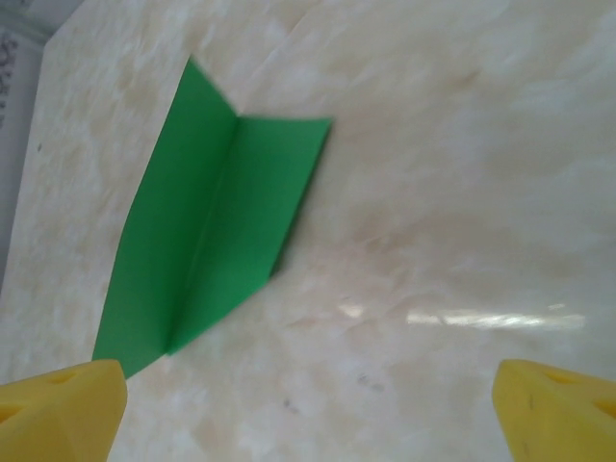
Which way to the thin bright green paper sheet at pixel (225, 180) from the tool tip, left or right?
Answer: left
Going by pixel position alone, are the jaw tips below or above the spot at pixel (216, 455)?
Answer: above
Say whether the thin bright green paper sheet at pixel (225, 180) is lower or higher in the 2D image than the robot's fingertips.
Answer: higher
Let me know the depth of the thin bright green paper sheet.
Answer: 0.272 m
